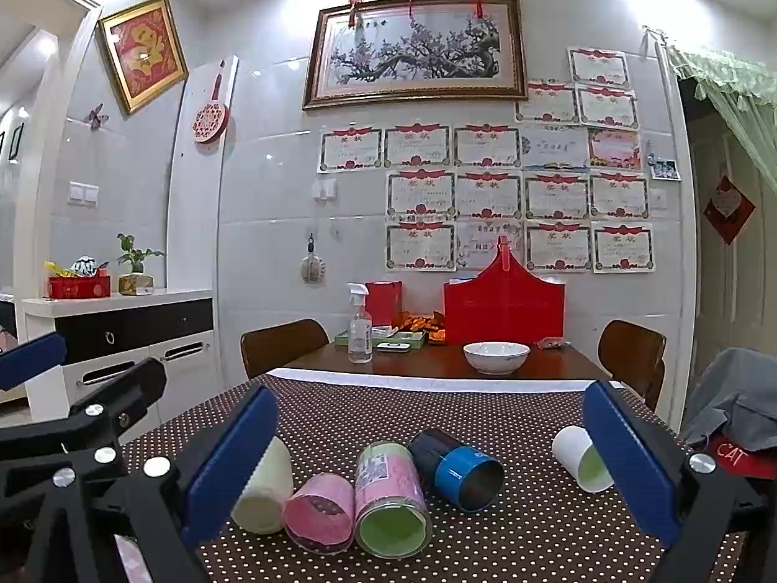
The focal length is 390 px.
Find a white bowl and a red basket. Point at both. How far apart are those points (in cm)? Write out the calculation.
White bowl: pixel (496, 357), depth ≈ 88.5 cm
Red basket: pixel (503, 305), depth ≈ 127.3 cm
Difference across the image ≈ 13.0 cm
Depth difference = 127.3 - 88.5 = 38.8 cm
Straight-line distance = √(difference across the image² + depth difference²) = √(13.0² + 38.8²) = 40.9 cm
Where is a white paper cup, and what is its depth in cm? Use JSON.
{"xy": [583, 466], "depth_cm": 37.8}
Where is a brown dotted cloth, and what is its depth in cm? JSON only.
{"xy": [490, 575], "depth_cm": 25.5}
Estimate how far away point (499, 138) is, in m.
1.471
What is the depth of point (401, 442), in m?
0.541
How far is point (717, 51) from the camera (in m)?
1.301
